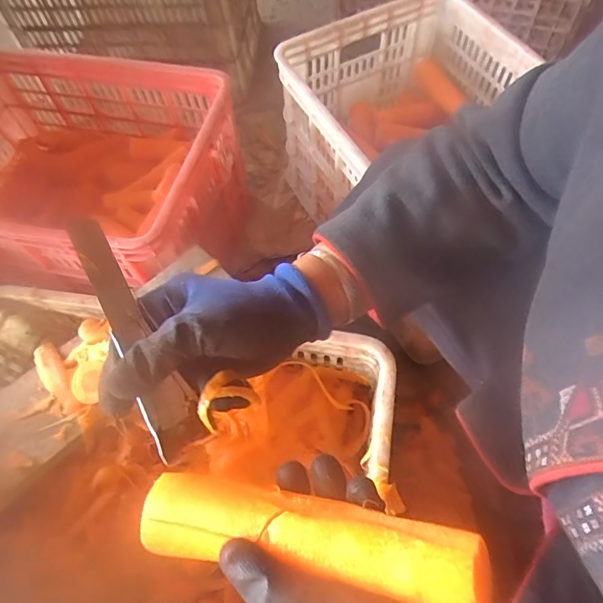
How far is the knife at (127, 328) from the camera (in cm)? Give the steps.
Edges: (81, 216), (182, 453)
Physical span across the line of sight ≈ 16.4 cm
Span in the image = √((182 - 81)² + (453 - 216)²) = 258 px
Focal length ≈ 460 px
Distance = focal length · physical span / span in the image = 460 · 16.4 / 258 = 29.2 cm
